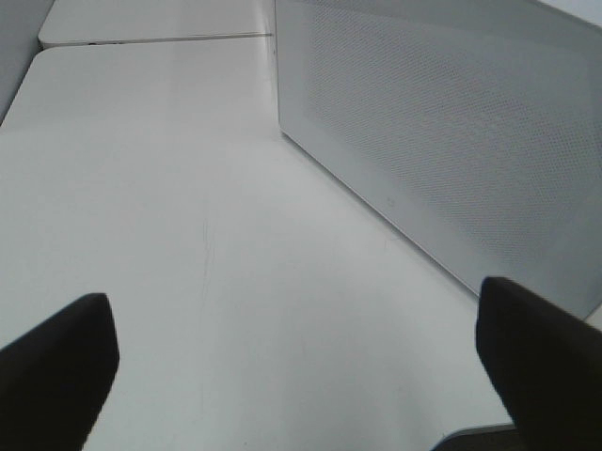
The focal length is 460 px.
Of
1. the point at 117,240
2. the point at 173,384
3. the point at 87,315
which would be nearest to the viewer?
the point at 87,315

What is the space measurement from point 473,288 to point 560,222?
4.91 inches

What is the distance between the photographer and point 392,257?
444mm

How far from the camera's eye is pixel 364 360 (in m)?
0.38

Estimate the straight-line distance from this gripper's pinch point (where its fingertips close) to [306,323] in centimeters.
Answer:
28.9

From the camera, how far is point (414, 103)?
0.36 meters

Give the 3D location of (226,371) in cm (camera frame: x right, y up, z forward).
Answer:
(-5.9, -13.4, 37.5)

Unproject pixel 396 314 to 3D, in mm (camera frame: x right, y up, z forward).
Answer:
(85, -95, 405)

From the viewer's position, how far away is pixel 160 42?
0.72 m

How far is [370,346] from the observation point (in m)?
0.39

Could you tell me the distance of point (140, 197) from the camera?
0.50m

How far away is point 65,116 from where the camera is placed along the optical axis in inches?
23.63

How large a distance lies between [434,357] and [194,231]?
0.25 meters

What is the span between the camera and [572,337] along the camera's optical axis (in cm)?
8.7

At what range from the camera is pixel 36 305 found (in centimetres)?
41.9

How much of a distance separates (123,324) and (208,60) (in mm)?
420

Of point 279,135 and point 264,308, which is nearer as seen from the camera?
point 264,308

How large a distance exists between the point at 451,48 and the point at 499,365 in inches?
9.82

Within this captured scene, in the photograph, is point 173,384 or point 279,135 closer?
point 173,384

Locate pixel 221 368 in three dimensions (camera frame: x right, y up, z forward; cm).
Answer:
(-6.3, -13.3, 37.7)

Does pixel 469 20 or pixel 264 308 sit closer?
pixel 469 20

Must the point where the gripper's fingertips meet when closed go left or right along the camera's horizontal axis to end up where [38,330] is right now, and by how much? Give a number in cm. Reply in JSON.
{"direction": "left", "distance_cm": 5.4}

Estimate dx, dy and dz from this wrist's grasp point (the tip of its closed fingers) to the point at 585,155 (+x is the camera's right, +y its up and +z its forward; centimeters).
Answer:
(16.4, 6.0, 14.8)

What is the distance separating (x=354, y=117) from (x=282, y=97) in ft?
0.40

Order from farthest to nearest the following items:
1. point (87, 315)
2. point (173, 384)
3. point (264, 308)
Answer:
point (264, 308)
point (173, 384)
point (87, 315)

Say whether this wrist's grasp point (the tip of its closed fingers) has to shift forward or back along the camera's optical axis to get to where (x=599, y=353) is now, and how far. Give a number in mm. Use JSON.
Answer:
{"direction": "back", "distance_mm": 39}

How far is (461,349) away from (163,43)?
60.2 cm
